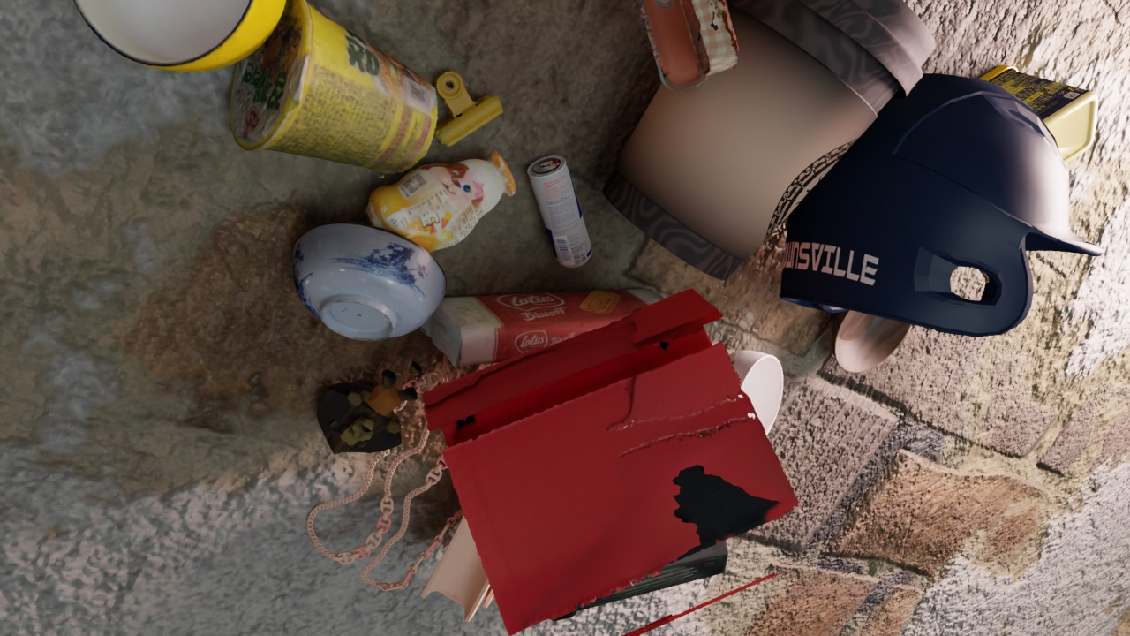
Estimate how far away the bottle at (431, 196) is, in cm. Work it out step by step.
Edges: (372, 226), (504, 160)
Physical span ≈ 11.0 cm
Apparent span = √((504 - 372)² + (226 - 160)²) = 148 px
Focal length ≈ 810 px
Distance from the camera = focal length · physical span / apparent span = 810 · 11.0 / 148 = 60.2 cm
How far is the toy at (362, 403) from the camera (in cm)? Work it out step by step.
Edges: (318, 399), (415, 399)
Physical span ≈ 7.9 cm
Apparent span = 415 - 318 = 97 px
Distance from the camera = focal length · physical span / apparent span = 810 · 7.9 / 97 = 66.0 cm
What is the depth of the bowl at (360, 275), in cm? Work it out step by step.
Edges: (294, 281), (445, 281)
Physical span ≈ 11.0 cm
Apparent span = 445 - 294 = 151 px
Distance from the camera = focal length · physical span / apparent span = 810 · 11.0 / 151 = 59.0 cm
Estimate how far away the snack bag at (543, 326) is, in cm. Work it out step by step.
Edges: (435, 311), (662, 299)
Physical span ≈ 19.7 cm
Apparent span = √((662 - 435)² + (311 - 299)²) = 227 px
Distance from the camera = focal length · physical span / apparent span = 810 · 19.7 / 227 = 70.3 cm
